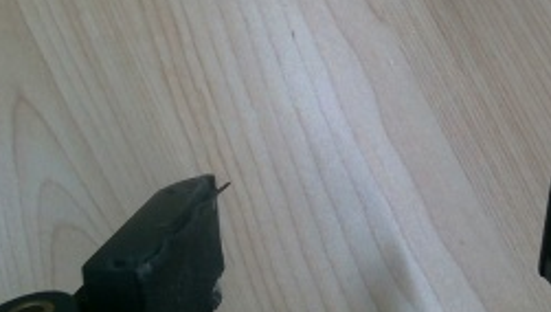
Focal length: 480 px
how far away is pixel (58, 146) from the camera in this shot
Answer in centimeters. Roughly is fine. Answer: 17 cm.
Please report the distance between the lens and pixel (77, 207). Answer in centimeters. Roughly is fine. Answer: 16 cm.
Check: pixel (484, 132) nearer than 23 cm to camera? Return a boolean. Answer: True
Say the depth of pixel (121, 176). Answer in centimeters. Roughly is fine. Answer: 16 cm.
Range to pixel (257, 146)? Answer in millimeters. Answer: 168 mm.
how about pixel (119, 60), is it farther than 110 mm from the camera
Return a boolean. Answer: True
